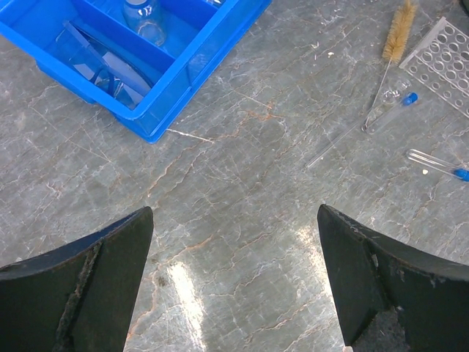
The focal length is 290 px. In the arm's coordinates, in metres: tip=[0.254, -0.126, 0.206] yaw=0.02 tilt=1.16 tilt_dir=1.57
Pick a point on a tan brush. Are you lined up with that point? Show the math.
Tan brush: at (403, 20)
Going straight down, the gripper lands at: (231, 238)
Gap right in the picture: about 0.238 m
Gap up in the picture: about 0.293 m
Picture right, in the arm's axes = (cos(yaw), sin(yaw)) = (cos(0.02), sin(0.02)) = (1.000, 0.020)
Picture up, in the arm's axes = (-sin(yaw), cos(yaw)) = (-0.020, 1.000)
Move = gap right * picture right + gap up * picture up = 0.238 * (1.000, 0.020) + 0.293 * (-0.020, 1.000) = (0.232, 0.298) m
Target = tip + move = (0.254, -0.126) + (0.232, 0.298) = (0.486, 0.172) m
Distance to move = sqrt(0.232^2 + 0.298^2) = 0.378 m
Lined up (within 0.02 m)? 0.378 >= 0.02, so no
